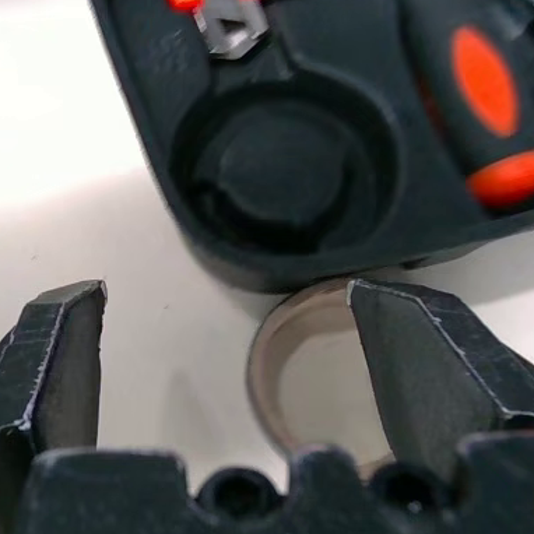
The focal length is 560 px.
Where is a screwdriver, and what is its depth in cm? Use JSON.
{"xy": [487, 108], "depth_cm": 13.5}
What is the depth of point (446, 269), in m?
0.140
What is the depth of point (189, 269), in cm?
14.5
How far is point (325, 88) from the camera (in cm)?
14.7
